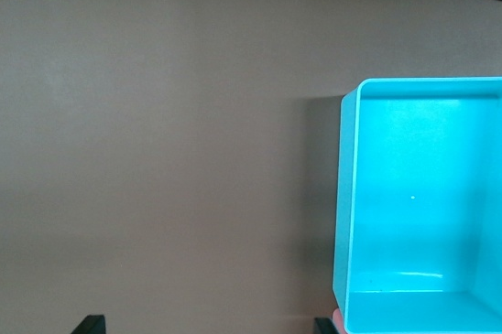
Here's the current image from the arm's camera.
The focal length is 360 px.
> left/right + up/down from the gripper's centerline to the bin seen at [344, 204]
right 6.2 inches, then up 0.5 inches
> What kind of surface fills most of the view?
It is a plain, flat, greyish-brown surface.
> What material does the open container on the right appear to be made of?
Smooth, shiny plastic
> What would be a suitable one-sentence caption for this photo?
An empty bright blue container sits at the right of a plain surface, seen from above.
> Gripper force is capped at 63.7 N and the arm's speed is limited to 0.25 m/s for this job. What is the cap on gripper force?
63.7 N
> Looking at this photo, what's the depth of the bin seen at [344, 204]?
roughly 18.3 inches
